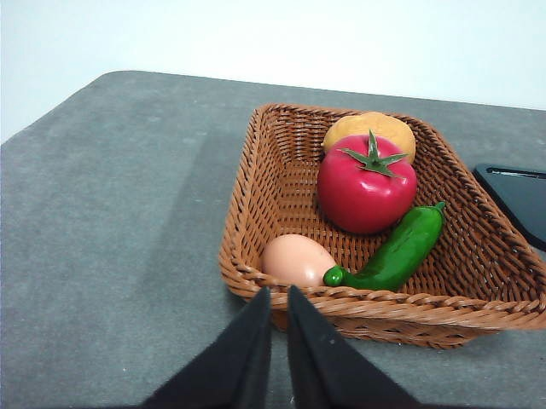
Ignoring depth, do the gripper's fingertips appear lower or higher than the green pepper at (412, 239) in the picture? lower
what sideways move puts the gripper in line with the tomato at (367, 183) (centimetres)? right by 6.5 centimetres
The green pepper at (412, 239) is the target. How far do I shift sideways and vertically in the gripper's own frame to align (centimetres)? right by 9.8 centimetres and down by 5.4 centimetres
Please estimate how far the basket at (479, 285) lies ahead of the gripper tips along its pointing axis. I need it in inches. ~4.9 inches
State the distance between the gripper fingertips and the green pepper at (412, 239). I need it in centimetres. ~19.2 centimetres
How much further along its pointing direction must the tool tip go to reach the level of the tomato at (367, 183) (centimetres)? ~17.5 centimetres
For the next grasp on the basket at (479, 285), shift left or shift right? right
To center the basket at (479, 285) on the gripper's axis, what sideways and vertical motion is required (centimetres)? right by 13.5 centimetres and down by 7.3 centimetres
